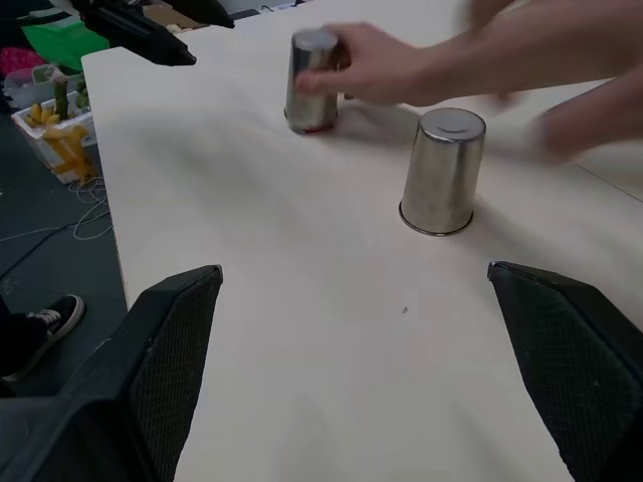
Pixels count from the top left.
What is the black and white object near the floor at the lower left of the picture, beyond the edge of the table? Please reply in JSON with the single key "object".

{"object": "shoe"}

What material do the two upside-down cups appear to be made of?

They appear to be made of shiny metal, possibly stainless steel.

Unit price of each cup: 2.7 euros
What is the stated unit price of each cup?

The stated unit price of each cup is 2.7 euros.

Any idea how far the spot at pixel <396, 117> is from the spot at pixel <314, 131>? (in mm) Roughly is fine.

Approximately 89 millimetres.

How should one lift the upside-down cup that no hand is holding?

Grip it gently around its sides and lift it straight up, so that anything beneath it is not disturbed.

